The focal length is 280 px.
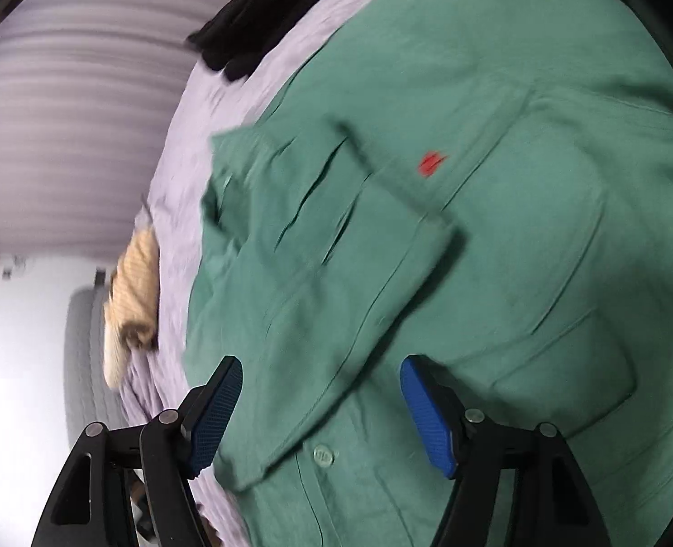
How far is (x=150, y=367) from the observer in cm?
76.7

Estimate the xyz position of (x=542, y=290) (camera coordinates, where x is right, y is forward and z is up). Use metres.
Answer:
(0.079, 0.086, -0.005)

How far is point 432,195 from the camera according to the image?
0.12 meters

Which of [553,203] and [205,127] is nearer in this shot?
[553,203]

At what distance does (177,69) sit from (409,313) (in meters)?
1.61

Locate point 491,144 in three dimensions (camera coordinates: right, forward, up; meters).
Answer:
(0.070, 0.103, 0.059)

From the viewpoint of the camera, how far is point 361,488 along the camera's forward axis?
12.9 cm

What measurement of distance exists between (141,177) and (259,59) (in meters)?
1.50

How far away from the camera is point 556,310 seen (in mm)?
82

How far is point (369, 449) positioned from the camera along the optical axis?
131mm

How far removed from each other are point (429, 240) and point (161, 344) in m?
0.78

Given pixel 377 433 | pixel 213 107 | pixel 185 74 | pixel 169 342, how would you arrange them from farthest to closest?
pixel 185 74 → pixel 169 342 → pixel 213 107 → pixel 377 433

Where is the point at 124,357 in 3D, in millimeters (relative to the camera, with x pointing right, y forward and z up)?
(-837, 839, -320)

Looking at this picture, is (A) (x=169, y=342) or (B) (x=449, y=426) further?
(A) (x=169, y=342)

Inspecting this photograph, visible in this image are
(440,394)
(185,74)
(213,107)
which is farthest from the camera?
(185,74)

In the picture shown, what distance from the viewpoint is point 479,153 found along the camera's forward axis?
0.352 ft

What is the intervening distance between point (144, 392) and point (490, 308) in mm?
1008

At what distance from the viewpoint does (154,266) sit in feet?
2.27

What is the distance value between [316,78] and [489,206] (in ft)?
0.57

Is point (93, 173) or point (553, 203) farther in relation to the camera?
point (93, 173)

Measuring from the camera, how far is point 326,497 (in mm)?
146

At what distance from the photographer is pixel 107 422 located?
84.4 centimetres

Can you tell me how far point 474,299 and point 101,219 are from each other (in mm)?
2071
